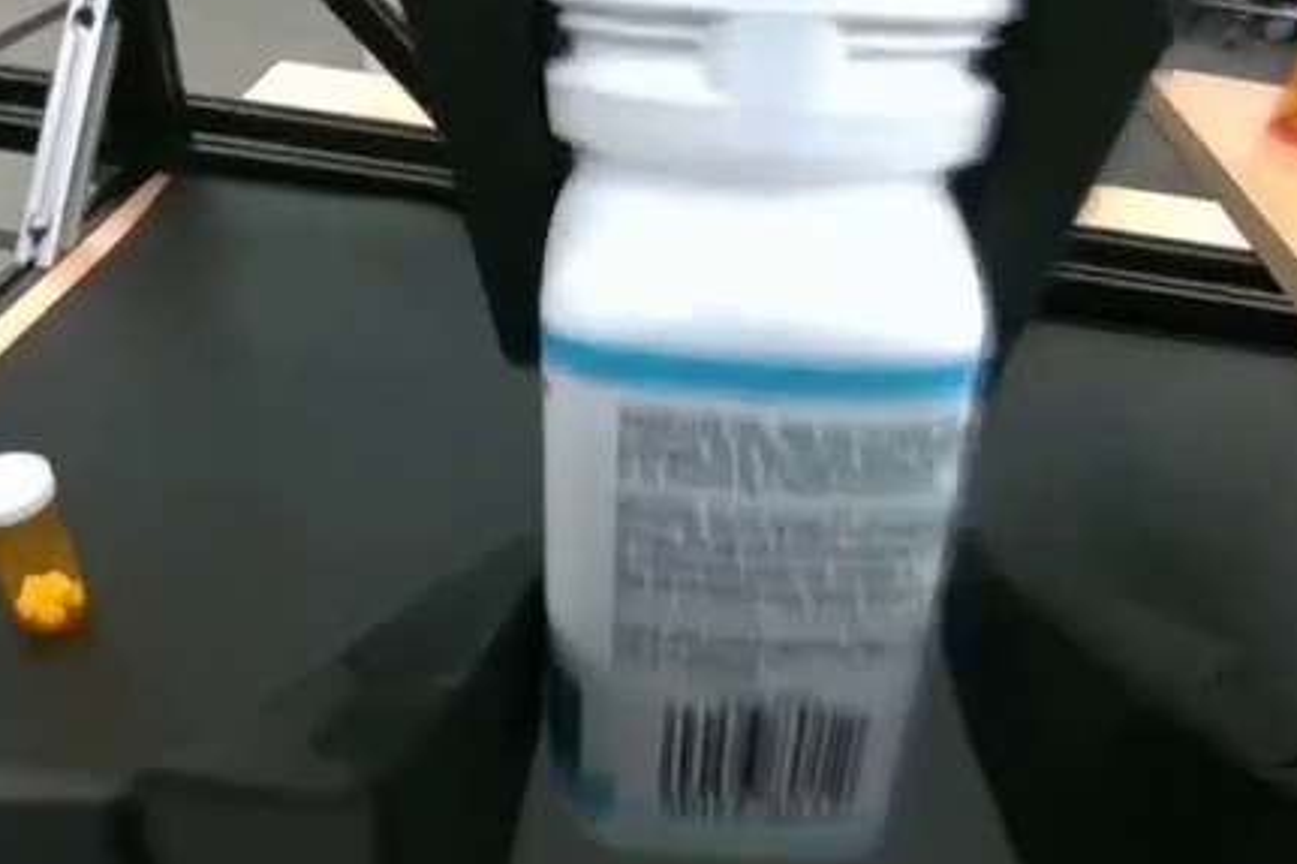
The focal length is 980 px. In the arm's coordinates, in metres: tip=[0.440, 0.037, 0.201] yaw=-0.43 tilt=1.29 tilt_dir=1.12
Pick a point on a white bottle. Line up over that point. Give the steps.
White bottle: at (768, 456)
Going straight down, the gripper lands at: (742, 563)
Offset right in the image ≈ -0.004 m
Offset up in the image ≈ -0.016 m, after correcting for the viewing angle (in raw pixels, the point is above the landing spot)
Image right, in the arm's axes = (cos(yaw), sin(yaw)) = (cos(-0.43), sin(-0.43)) = (0.909, -0.417)
Image up, in the arm's axes = (-sin(yaw), cos(yaw)) = (0.417, 0.909)
Move = offset right · image right + offset up · image up = -0.004 · (0.909, -0.417) + (-0.016) · (0.417, 0.909) = (-0.010, -0.013) m
Goal = tip + move = (0.440, 0.037) + (-0.010, -0.013) = (0.430, 0.024) m
Distance to move = √((-0.010)² + (-0.013)²) = 0.016 m
Lined up before the move (within 0.02 m)? 0.016 < 0.02, so yes
